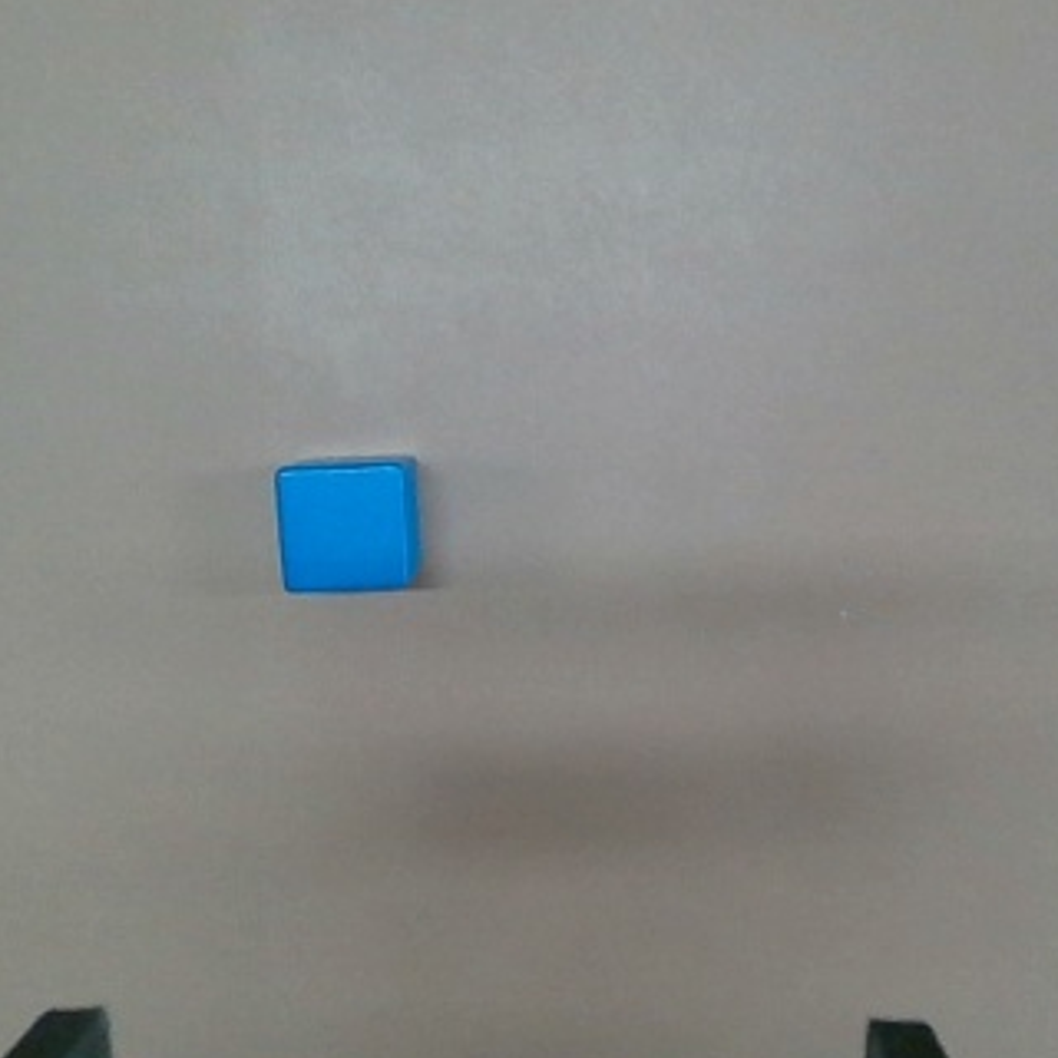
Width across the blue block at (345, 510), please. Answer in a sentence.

I'd estimate 0.055 m.

